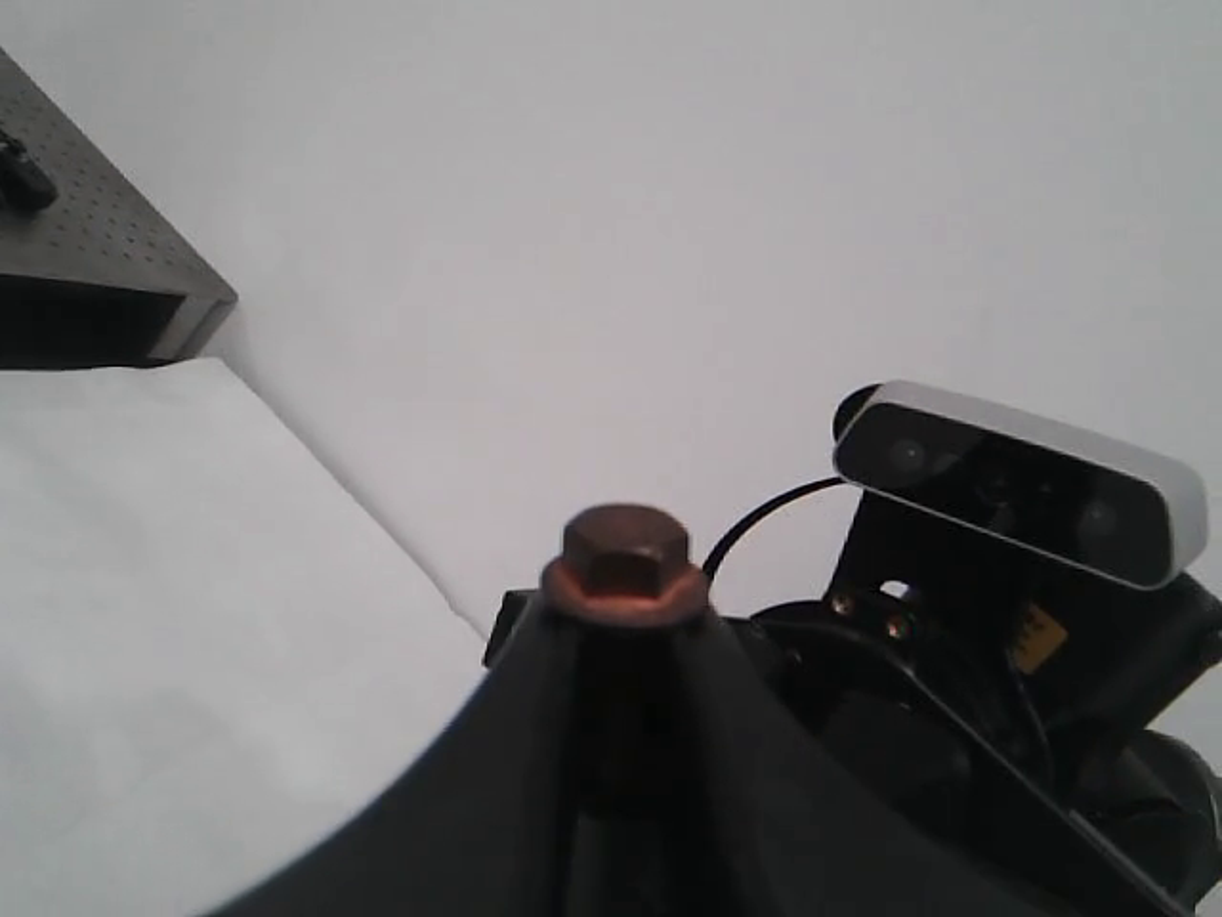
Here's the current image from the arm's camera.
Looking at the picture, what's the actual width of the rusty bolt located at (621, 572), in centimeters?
1.7 centimeters

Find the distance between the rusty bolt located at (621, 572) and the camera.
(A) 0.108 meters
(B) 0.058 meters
(A) 0.108 meters

